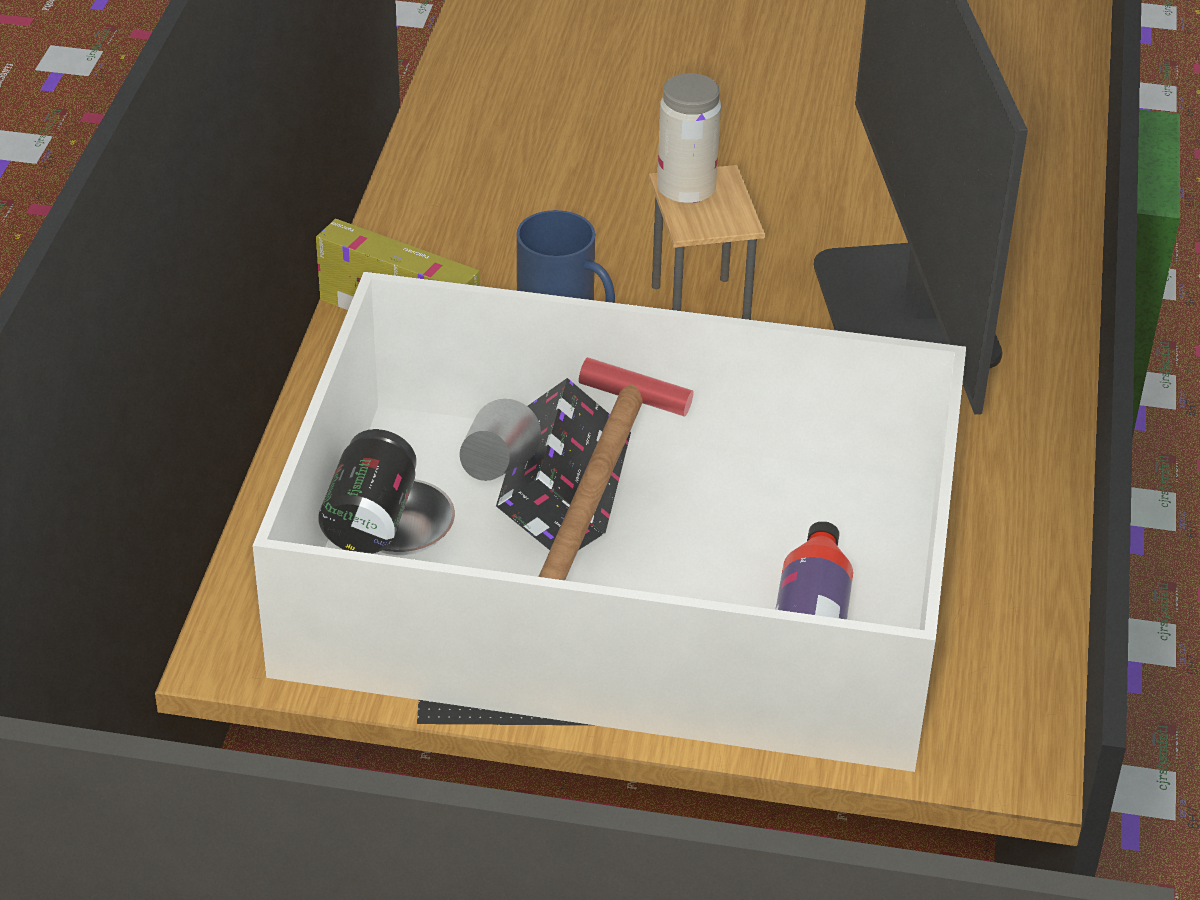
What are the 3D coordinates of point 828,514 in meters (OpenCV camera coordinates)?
(0.227, 0.064, 2.462)

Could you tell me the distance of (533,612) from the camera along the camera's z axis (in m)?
2.168

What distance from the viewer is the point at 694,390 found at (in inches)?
97.71

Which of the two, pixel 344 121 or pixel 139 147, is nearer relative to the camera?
pixel 139 147

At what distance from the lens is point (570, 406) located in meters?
2.428

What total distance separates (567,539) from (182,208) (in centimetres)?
84.9

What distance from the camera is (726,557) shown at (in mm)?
2413

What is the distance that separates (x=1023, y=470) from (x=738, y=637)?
1.669ft

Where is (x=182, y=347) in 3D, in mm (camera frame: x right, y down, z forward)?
(-508, -125, 3008)

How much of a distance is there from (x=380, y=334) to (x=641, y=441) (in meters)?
0.288

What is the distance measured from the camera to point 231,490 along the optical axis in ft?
10.888

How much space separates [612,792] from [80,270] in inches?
46.25

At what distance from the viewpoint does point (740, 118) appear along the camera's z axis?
298.2 cm

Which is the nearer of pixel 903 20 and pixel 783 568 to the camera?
pixel 783 568

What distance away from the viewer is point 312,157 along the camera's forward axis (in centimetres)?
352.1

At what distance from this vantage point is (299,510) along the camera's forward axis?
228.8 centimetres

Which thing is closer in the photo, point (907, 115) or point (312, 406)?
point (312, 406)
